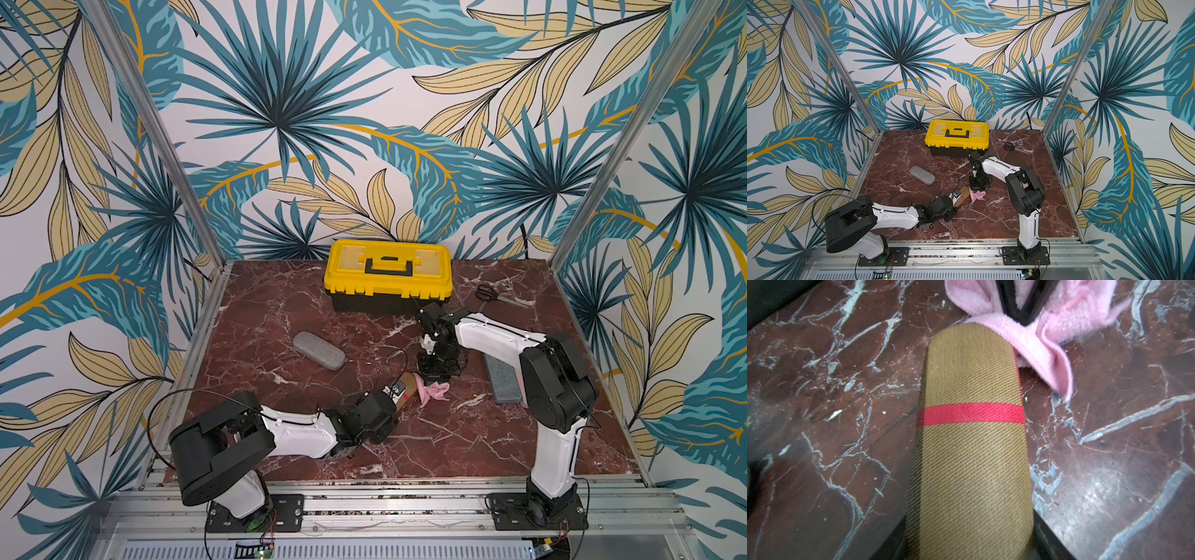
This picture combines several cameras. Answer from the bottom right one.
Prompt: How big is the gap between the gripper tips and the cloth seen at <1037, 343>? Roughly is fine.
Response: 4 inches

